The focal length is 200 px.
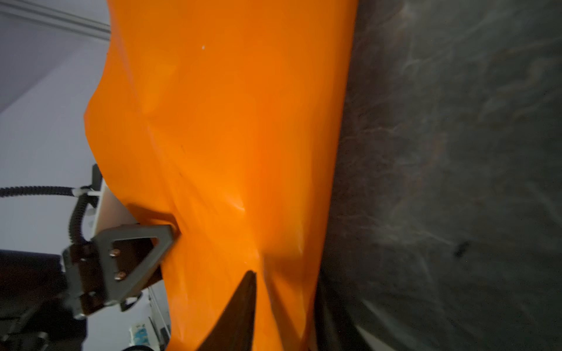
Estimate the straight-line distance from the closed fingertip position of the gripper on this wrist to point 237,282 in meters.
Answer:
0.04

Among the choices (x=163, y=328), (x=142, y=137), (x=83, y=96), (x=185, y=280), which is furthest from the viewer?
(x=83, y=96)

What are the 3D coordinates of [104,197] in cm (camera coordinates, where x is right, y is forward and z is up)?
(-17.9, 19.7, -2.7)

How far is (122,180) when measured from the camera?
184 mm

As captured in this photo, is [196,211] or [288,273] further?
[196,211]

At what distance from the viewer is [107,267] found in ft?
0.61

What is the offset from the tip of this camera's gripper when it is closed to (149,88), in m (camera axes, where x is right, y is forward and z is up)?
(-0.078, 0.022, 0.095)

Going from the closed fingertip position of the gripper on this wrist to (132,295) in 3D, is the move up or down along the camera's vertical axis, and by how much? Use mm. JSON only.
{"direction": "down", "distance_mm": 61}

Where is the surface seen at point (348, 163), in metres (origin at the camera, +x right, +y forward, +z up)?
(0.026, 0.078, 0.002)

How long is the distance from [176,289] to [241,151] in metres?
0.19

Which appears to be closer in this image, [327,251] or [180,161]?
[327,251]

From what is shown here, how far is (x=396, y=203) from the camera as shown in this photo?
0.224ft

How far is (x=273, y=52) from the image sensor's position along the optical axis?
0.06 meters

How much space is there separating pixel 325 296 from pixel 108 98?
20.2cm

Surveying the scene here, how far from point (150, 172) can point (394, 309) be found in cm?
18.8

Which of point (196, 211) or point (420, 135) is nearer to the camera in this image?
point (420, 135)

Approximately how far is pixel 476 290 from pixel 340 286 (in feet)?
0.16

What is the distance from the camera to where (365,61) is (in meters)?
0.07

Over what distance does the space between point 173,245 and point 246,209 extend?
13.8 cm

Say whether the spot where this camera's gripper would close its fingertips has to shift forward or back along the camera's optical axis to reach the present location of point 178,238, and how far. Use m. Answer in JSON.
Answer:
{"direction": "forward", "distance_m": 0.083}

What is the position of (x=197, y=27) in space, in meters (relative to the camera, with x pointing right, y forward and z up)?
(-0.036, 0.082, 0.055)

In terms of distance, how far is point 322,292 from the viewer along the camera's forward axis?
0.08m

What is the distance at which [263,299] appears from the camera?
0.330 ft

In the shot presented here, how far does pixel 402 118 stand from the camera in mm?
64

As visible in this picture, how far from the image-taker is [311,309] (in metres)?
0.08

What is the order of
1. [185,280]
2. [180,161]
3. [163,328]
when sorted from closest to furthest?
[180,161] < [185,280] < [163,328]

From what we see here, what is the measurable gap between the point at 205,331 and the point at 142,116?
0.18 meters
